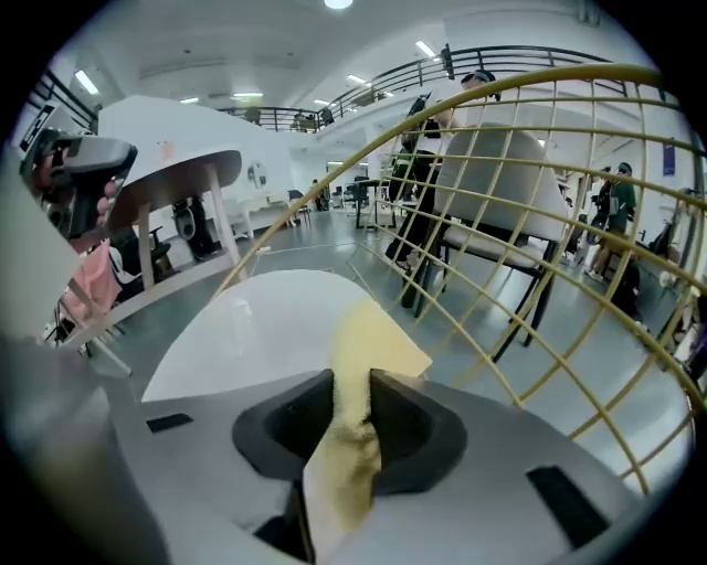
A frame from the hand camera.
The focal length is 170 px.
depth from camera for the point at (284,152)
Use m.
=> Looks like 3.191 meters.
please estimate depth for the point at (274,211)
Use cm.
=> That's 328.0 centimeters.
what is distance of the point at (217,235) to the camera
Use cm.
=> Depth: 243.4 centimeters.
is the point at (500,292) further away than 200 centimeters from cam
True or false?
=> False.
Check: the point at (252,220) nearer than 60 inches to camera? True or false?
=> False.
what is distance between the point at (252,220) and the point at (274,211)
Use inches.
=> Roughly 20.9 inches.
